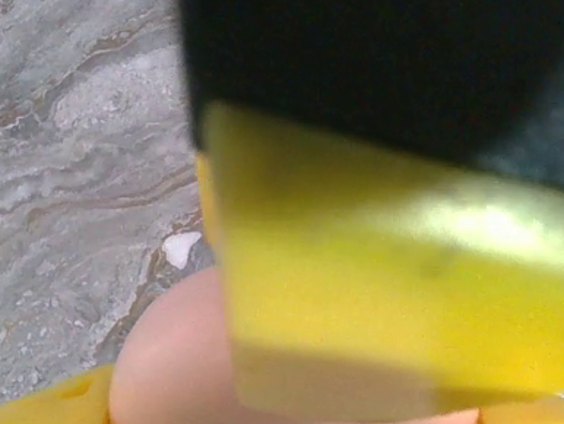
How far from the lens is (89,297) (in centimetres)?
30.3

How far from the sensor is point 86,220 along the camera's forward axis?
32.1 cm

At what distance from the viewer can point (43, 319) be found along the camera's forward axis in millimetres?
302

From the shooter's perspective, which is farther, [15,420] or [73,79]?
[73,79]

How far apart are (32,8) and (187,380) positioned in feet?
1.299

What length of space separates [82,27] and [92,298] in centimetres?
18.7

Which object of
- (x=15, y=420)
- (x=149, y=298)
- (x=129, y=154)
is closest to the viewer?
(x=15, y=420)

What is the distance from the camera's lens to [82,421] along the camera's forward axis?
71 mm

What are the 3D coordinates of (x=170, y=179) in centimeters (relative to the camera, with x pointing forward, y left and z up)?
(32.3, 6.3, 1.9)

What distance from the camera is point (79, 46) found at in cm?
37.0

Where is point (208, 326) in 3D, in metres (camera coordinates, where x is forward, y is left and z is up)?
(0.068, 0.009, -0.013)

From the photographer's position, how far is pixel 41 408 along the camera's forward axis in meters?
0.074

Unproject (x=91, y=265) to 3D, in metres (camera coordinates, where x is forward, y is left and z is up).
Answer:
(0.310, 0.103, -0.029)

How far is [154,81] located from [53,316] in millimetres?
150

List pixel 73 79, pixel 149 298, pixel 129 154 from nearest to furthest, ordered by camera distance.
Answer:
pixel 149 298
pixel 129 154
pixel 73 79

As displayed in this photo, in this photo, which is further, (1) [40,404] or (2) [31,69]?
(2) [31,69]

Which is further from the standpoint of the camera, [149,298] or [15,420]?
[149,298]

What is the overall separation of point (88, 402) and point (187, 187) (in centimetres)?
24.9

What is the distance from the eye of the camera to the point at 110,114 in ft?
1.135

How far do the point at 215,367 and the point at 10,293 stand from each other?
28.3cm

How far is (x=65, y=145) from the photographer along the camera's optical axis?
34.2 cm

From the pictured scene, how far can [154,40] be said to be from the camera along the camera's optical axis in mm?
363

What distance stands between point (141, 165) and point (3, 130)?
0.098 metres
